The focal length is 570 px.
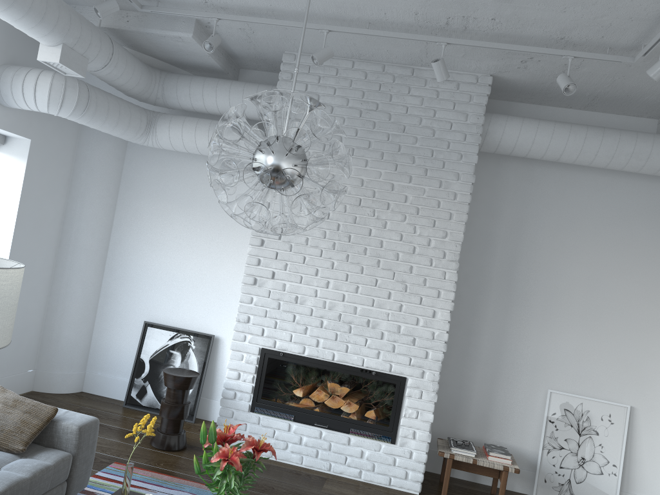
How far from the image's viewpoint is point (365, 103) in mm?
4485

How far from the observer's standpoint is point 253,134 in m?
1.95

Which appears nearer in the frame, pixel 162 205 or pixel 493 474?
pixel 493 474

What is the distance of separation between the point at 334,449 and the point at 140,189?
117 inches

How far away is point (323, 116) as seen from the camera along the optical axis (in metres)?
2.26

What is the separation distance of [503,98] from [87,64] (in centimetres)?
329

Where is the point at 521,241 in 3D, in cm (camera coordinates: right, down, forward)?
(162, -5, 482)

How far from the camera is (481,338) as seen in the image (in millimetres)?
4833

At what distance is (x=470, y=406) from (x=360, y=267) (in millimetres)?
1564

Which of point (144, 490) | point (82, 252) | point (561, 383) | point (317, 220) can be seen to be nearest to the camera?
point (317, 220)

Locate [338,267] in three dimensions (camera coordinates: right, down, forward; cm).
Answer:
(6, 15, 446)

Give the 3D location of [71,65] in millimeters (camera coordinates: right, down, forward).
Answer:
(-1757, -1239, 3890)

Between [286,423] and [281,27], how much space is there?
9.81 feet

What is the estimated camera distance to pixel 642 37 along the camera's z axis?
3.35 metres

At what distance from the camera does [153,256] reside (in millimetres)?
5337

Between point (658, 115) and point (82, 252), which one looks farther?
point (82, 252)

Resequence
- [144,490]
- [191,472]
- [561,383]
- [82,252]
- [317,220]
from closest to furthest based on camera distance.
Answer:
[317,220], [144,490], [191,472], [561,383], [82,252]

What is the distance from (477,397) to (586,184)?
6.59 feet

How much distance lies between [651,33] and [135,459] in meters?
4.28

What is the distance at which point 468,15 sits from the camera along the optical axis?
347cm

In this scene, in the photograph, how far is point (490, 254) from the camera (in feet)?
15.9

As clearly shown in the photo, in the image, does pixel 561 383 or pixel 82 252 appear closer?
pixel 561 383

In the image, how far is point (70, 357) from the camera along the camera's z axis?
5.23 metres
